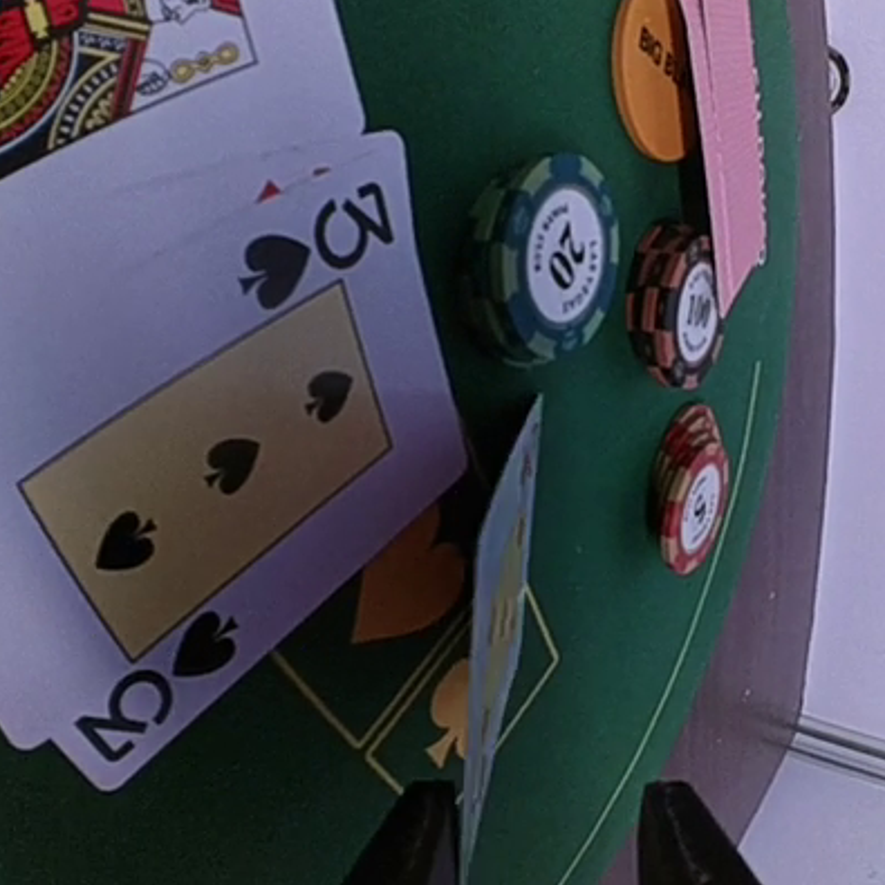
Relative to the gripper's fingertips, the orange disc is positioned two centimetres right, ten centimetres up and twelve centimetres forward.
